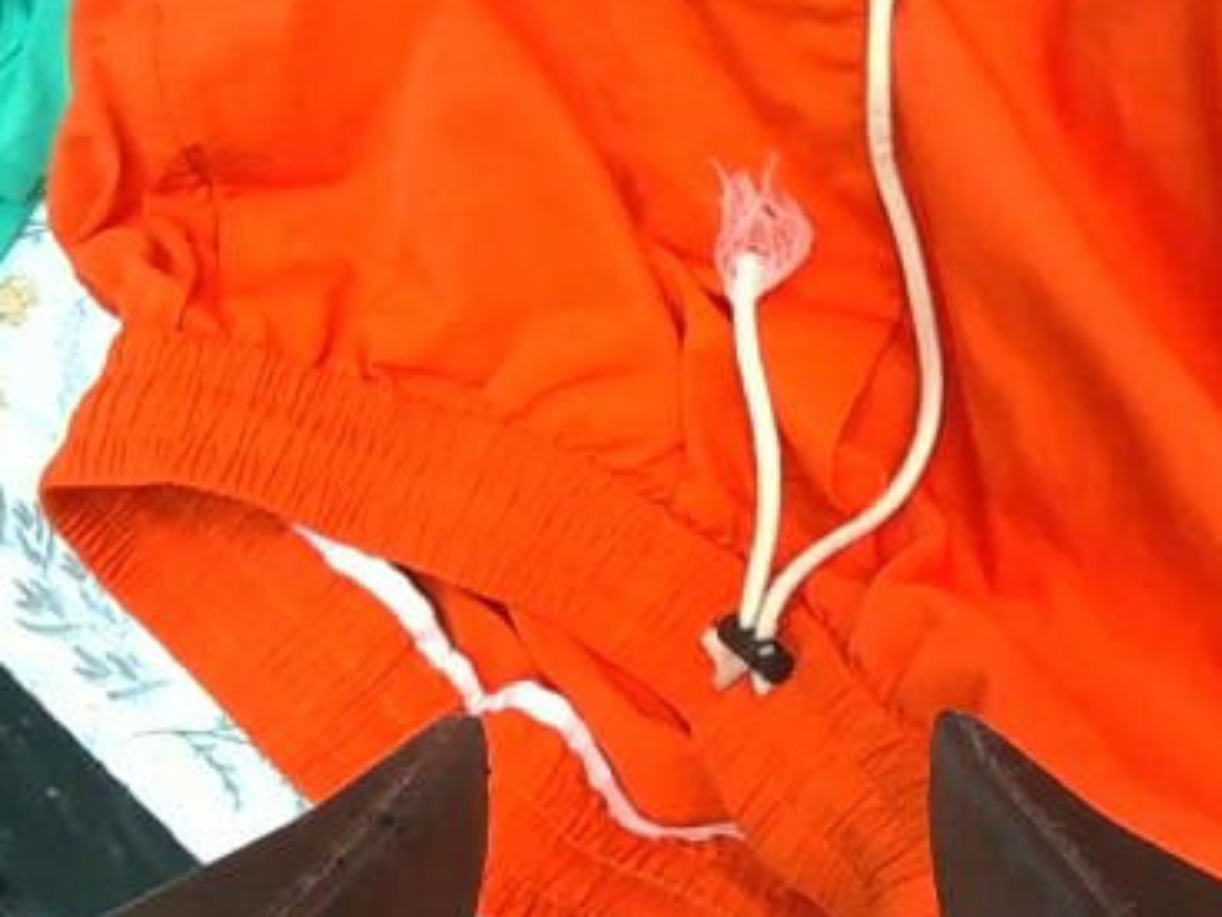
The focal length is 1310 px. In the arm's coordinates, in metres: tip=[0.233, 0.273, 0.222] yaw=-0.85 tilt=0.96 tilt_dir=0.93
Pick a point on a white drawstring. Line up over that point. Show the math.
White drawstring: at (881, 98)
Spot straight below the gripper: (900, 703)
Error right in the picture ≈ -0.004 m
Error up in the picture ≈ 0.134 m
Picture right, in the arm's axes = (cos(yaw), sin(yaw)) = (cos(-0.85), sin(-0.85)) = (0.660, -0.751)
Picture up, in the arm's axes = (-sin(yaw), cos(yaw)) = (0.751, 0.660)
Move = error right × picture right + error up × picture up = -0.004 × (0.660, -0.751) + 0.134 × (0.751, 0.660) = (0.098, 0.091) m
Target = tip + move = (0.233, 0.273) + (0.098, 0.091) = (0.331, 0.364) m
Length of the move = √(0.098² + 0.091²) = 0.134 m
Lined up before the move (within 0.02 m)? 0.134 ≥ 0.02, so no
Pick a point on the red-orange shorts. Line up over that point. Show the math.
Red-orange shorts: at (486, 131)
Spot straight below the gripper: (900, 703)
Error right in the picture ≈ -0.110 m
Error up in the picture ≈ 0.146 m
Picture right, in the arm's axes = (cos(yaw), sin(yaw)) = (cos(-0.85), sin(-0.85)) = (0.660, -0.751)
Picture up, in the arm's axes = (-sin(yaw), cos(yaw)) = (0.751, 0.660)
Move = error right × picture right + error up × picture up = -0.110 × (0.660, -0.751) + 0.146 × (0.751, 0.660) = (0.037, 0.179) m
Target = tip + move = (0.233, 0.273) + (0.037, 0.179) = (0.270, 0.452) m
Length of the move = √(0.037² + 0.179²) = 0.183 m
Lined up before the move (within 0.02 m)? 0.183 ≥ 0.02, so no
